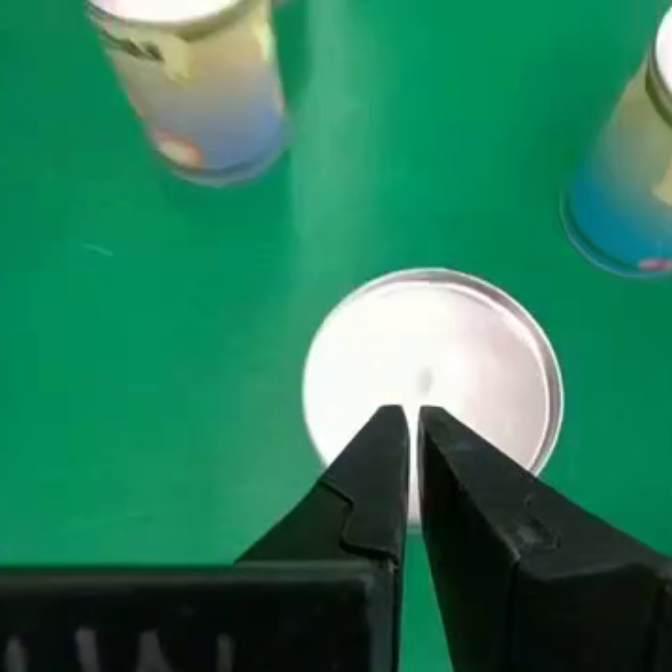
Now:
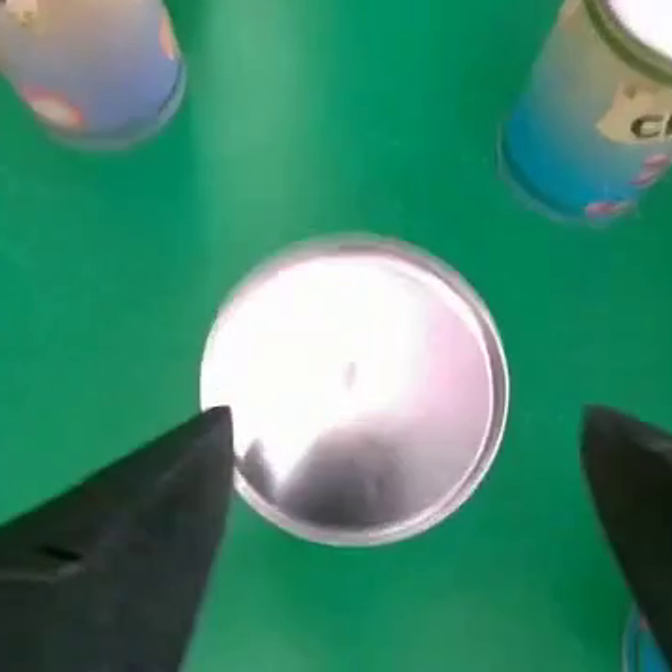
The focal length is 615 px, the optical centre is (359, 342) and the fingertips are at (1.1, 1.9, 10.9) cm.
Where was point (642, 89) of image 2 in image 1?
out of view
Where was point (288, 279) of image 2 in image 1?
[380, 302]
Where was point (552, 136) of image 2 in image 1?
[611, 196]
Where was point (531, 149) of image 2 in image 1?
[591, 208]
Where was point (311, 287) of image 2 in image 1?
[398, 309]
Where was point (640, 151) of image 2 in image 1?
out of view
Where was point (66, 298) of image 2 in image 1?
[174, 313]
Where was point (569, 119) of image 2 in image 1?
[627, 183]
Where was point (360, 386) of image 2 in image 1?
[434, 392]
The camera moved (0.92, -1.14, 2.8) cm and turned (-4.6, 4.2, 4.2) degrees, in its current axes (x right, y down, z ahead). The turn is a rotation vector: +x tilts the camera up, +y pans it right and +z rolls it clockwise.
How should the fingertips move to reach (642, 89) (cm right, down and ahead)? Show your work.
Same point in image 1: out of view, so can't triangulate
Estimated depth ≈ 18.0 cm
Right of the camera ≈ 8.4 cm
Down from the camera ≈ -7.5 cm
From the fingertips = (right, down, depth) - fingertips = (8.4, -7.5, 18.0) - (1.1, 1.9, 10.9) = (7.3, -9.4, 7.1) cm
Between the fingers? no
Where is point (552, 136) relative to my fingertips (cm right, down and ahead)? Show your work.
Same point in image 1: (611, 196)
Lens distortion: small
Without the rotation = (611, 196) rotated by (4.6, -4.2, -4.2) degrees = (552, 131)
Shift in y = 131 - 136 = -5 px, too small to triangulate
Estimated depth ≈ 22.2 cm
Right of the camera = (x - centre x) · depth / focal length = (552 - 359) · 22.2 / 615 = 7.0 cm
Down from the camera = (y - centre y) · depth / focal length = (136 - 342) · 22.2 / 615 = -7.4 cm
From the fingertips = (right, down, depth) - fingertips = (7.0, -7.4, 22.2) - (1.1, 1.9, 10.9) = (5.9, -9.3, 11.3) cm
Between the fingers? no
